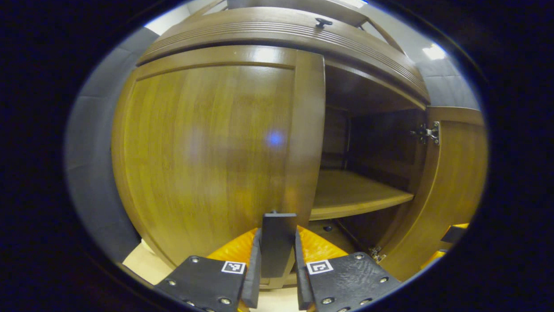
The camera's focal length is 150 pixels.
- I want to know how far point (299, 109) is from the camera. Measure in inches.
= 5.3
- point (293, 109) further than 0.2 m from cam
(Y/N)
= N
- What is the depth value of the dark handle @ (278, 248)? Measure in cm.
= 11.3
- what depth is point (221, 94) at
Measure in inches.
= 4.8
